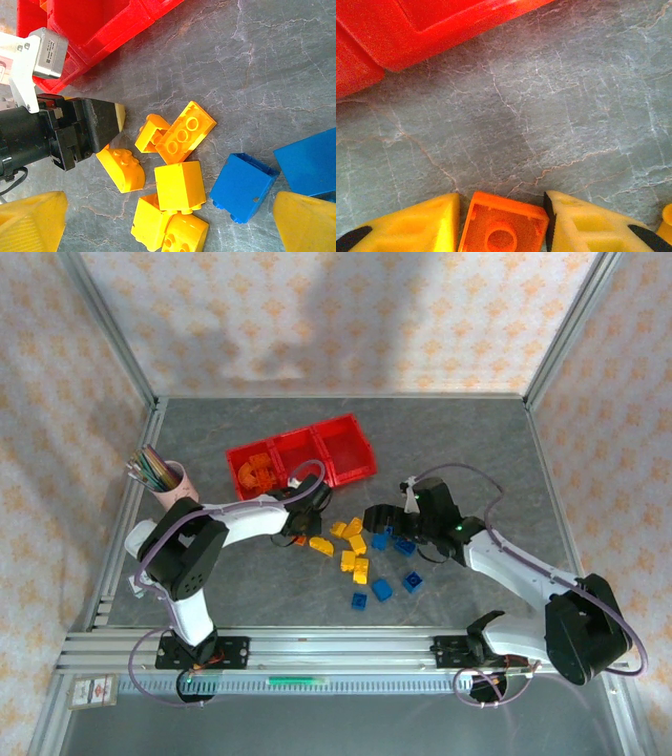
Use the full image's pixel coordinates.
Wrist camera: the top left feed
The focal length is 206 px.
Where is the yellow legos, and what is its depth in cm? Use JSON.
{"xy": [179, 185], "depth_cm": 17.5}
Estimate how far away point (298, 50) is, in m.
0.16
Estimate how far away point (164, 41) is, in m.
0.24
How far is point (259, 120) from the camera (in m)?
0.17
